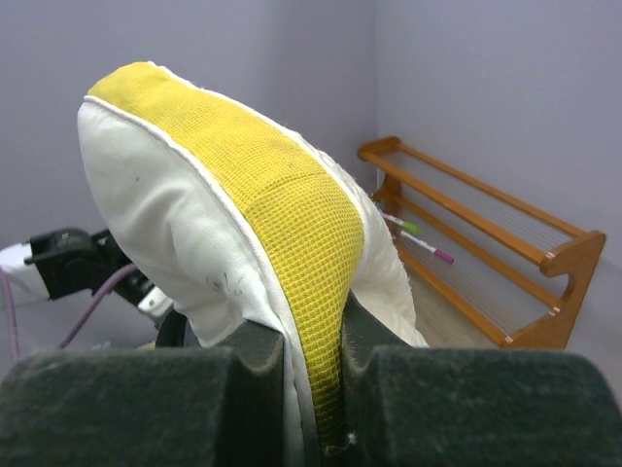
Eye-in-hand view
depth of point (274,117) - 797 mm
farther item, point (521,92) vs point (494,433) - point (521,92)
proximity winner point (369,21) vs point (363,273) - point (363,273)
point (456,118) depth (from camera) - 703 mm
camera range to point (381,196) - 934 mm
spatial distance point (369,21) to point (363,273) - 819 mm
